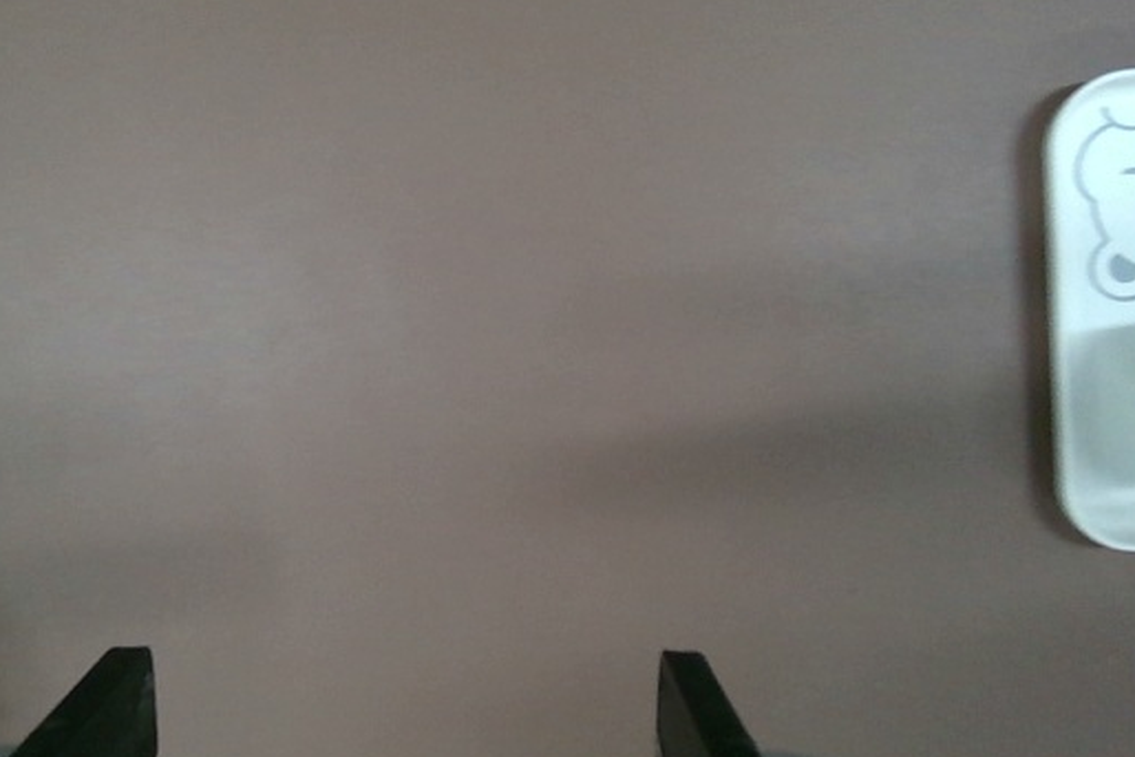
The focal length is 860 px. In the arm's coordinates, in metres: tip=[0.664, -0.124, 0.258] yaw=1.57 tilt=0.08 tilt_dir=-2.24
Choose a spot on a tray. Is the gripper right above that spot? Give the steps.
Tray: at (1111, 310)
Going straight down, the gripper lands at: (473, 477)
Error right in the picture ≈ 0.302 m
Error up in the picture ≈ 0.077 m
Picture right, in the arm's axes = (cos(yaw), sin(yaw)) = (cos(1.57), sin(1.57)) = (0.001, 1.000)
Picture up, in the arm's axes = (-sin(yaw), cos(yaw)) = (-1.000, 0.001)
Move = error right * picture right + error up * picture up = 0.302 * (0.001, 1.000) + 0.077 * (-1.000, 0.001) = (-0.077, 0.302) m
Goal = tip + move = (0.664, -0.124) + (-0.077, 0.302) = (0.587, 0.178) m
Distance to move = sqrt((-0.077)^2 + 0.302^2) = 0.312 m
Lined up (within 0.02 m)? 0.312 >= 0.02, so no
